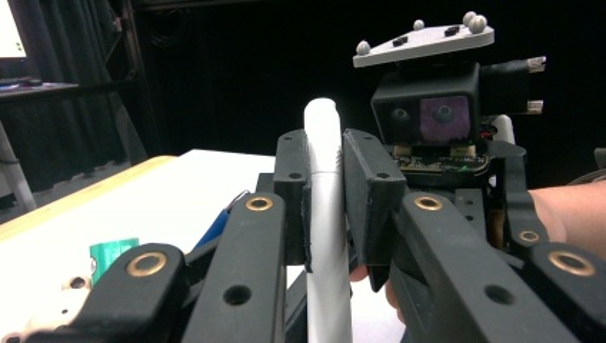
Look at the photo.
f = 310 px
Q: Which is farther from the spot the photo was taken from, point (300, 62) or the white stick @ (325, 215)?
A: Point (300, 62).
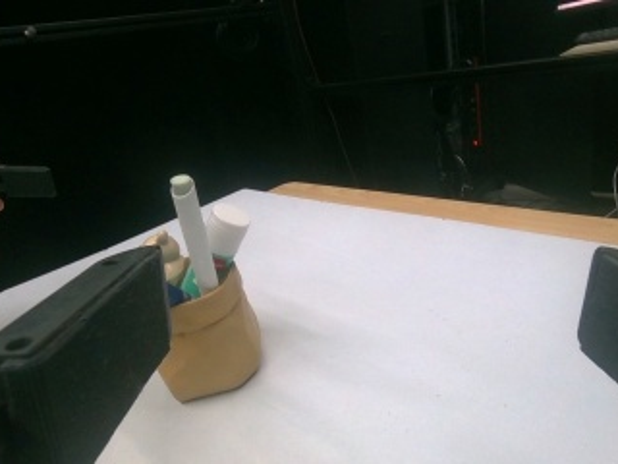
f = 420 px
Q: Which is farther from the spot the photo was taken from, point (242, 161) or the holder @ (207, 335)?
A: Point (242, 161).
